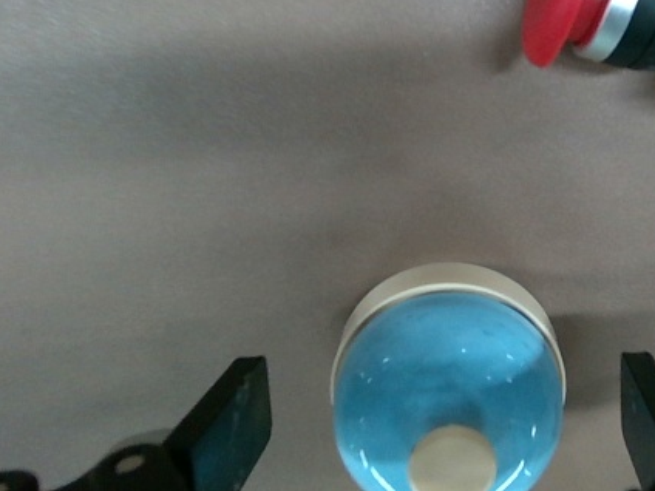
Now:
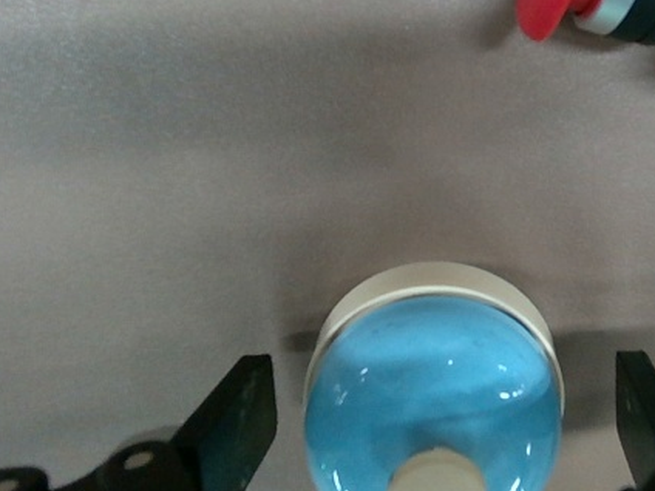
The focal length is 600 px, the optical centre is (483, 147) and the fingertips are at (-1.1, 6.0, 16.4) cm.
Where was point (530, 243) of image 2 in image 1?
[534, 245]
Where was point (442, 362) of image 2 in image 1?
[456, 350]
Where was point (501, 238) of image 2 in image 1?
[508, 241]
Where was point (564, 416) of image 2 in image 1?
[566, 403]
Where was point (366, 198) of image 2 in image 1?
[387, 205]
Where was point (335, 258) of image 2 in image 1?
[359, 259]
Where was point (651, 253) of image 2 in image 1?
[643, 255]
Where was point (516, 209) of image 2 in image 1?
[522, 214]
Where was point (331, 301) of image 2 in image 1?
[356, 298]
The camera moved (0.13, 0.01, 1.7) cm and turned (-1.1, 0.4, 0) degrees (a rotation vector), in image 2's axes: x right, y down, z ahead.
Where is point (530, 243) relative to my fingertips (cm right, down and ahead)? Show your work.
Match in image 1: (534, 245)
Lens distortion: small
Without the rotation = (534, 245) rotated by (1.1, -0.4, 0) degrees = (530, 233)
Disparity in y = 233 - 243 = -10 px
Pixels from centre = 233 - 147 = 86 px
Depth = (focal length · move down - pixels from centre · move ahead) / disparity = (600 · 0.01 - 86 · 1.7) / (-10) = (6 - 146.2) / (-10) = -140.2 / (-10) = 14.0 cm
Right of the camera = (x - centre x) · depth / focal length = (530 - 483) · 14.0 / 600 = 1.1 cm
Down from the camera = (y - centre y) · depth / focal length = (243 - 147) · 14.0 / 600 = 2.2 cm
Offset = (right, down, depth) - fingertips = (1.1, 2.2, 14.0) - (-1.1, 6.0, 16.4) = (2.2, -3.8, -2.4) cm
Between the fingers? no
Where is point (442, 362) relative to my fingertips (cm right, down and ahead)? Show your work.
Match in image 1: (456, 350)
Lens distortion: small
Without the rotation = (456, 350) rotated by (1.1, -0.4, 0) degrees = (452, 337)
Disparity in y = 337 - 362 = -25 px
Pixels from centre = 337 - 147 = 190 px
Depth = (focal length · move down - pixels from centre · move ahead) / disparity = (600 · 0.01 - 190 · 1.7) / (-25) = (6 - 323) / (-25) = -317 / (-25) = 12.7 cm
Right of the camera = (x - centre x) · depth / focal length = (442 - 483) · 12.7 / 600 = -0.9 cm
Down from the camera = (y - centre y) · depth / focal length = (362 - 147) · 12.7 / 600 = 4.6 cm
Offset = (right, down, depth) - fingertips = (-0.9, 4.6, 12.7) - (-1.1, 6.0, 16.4) = (0.2, -1.4, -3.7) cm
Between the fingers? no
